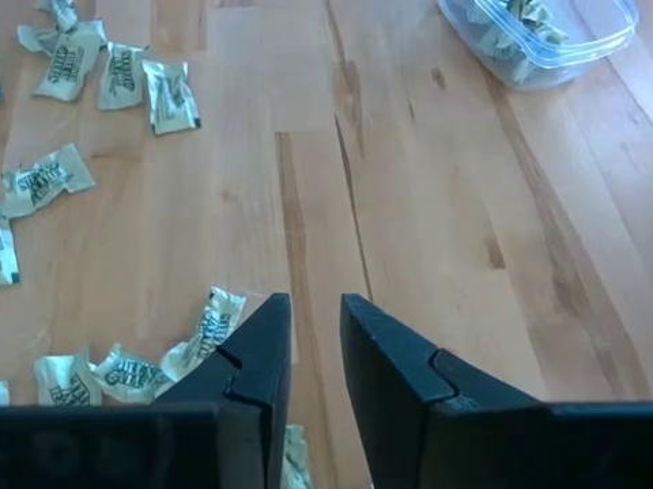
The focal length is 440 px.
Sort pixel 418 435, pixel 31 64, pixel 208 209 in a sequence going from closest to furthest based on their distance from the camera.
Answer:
1. pixel 418 435
2. pixel 208 209
3. pixel 31 64

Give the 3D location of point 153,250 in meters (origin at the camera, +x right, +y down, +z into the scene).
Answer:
(-0.102, 0.004, 0.252)

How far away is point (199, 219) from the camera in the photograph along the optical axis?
0.264 metres

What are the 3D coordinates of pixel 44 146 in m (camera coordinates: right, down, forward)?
(-0.184, -0.065, 0.270)

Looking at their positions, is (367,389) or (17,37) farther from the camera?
(17,37)

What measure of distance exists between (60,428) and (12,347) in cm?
24.0

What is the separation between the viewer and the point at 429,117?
32.1 centimetres

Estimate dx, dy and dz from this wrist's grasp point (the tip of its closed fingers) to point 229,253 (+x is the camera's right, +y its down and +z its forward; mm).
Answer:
(-57, -13, 148)

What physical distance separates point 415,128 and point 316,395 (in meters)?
0.193

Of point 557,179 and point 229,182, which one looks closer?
point 229,182

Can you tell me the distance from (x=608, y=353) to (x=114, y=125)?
1.090 ft

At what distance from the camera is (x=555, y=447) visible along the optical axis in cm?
4.1

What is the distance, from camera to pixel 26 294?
230mm

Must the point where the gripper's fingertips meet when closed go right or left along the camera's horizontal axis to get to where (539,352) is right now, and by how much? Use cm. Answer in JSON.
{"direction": "right", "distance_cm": 11.8}

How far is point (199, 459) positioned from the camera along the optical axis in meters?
0.034

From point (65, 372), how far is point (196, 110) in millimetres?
184

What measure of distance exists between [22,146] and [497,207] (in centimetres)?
31.1

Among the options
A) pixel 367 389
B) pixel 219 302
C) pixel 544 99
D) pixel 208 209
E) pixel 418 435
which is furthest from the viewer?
pixel 544 99

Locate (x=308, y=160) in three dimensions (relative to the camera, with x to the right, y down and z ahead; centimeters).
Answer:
(-1.3, -5.5, 29.2)

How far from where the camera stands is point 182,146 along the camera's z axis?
28.5cm

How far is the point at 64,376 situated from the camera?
21.1cm

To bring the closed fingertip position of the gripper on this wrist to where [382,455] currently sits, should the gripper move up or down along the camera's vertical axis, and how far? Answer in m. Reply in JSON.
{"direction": "down", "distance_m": 0.020}

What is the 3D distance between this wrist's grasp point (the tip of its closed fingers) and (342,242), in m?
0.162

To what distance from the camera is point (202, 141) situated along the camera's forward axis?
0.946 ft

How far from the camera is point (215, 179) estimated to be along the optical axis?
277mm

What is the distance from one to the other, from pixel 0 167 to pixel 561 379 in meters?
0.356

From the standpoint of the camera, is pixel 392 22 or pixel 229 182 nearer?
pixel 229 182
